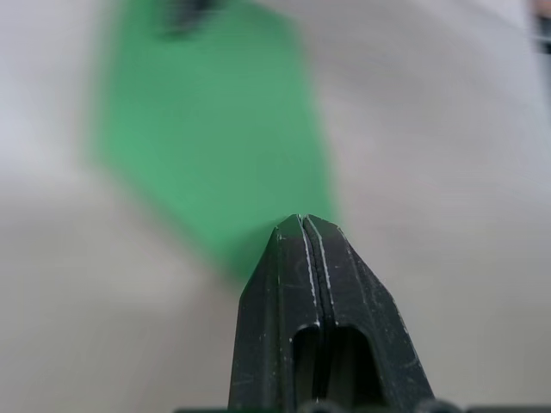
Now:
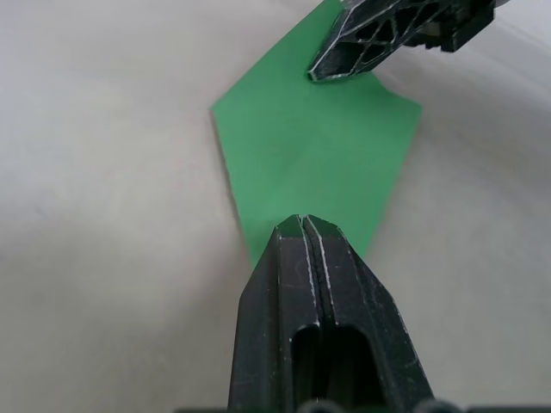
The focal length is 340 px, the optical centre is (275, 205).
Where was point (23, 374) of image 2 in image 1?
out of view
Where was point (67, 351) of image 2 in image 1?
out of view
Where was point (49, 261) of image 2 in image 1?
out of view
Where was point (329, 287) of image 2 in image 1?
on the gripper
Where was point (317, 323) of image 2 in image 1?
on the gripper
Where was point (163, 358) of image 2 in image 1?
out of view
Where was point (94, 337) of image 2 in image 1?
out of view
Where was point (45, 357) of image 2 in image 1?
out of view
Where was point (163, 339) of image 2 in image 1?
out of view
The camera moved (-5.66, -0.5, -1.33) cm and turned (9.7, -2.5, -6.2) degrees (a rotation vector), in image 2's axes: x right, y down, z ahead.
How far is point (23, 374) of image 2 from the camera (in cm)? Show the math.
Same point in image 1: out of view, so can't triangulate
Estimated depth ≈ 7.8 cm
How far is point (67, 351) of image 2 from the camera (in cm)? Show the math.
Same point in image 1: out of view, so can't triangulate
Estimated depth ≈ 8.2 cm
